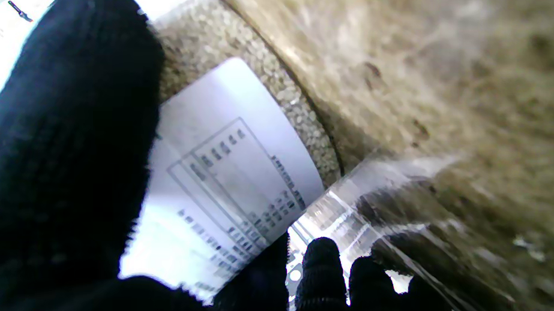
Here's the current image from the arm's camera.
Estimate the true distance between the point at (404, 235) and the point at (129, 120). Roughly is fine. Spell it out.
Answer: Eight centimetres
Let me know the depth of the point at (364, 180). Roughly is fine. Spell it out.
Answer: Nine centimetres
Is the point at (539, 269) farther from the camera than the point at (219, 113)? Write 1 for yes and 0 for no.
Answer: 0
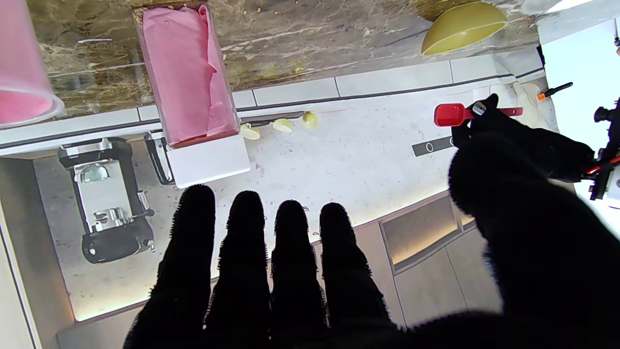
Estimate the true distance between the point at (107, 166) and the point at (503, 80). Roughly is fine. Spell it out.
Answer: One hundred sixteen centimetres
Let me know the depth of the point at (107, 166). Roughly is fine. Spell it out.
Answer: Fifty centimetres
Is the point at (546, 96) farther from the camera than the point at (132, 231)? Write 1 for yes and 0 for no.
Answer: 1
